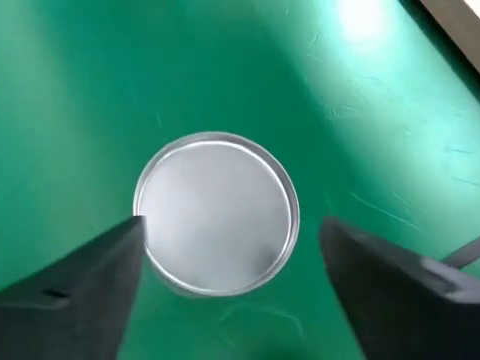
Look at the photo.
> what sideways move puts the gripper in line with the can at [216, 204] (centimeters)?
For the can at [216, 204]: 0.7 centimeters to the left.
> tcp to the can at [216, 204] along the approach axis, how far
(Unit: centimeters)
2.3 centimeters from the fingertips.
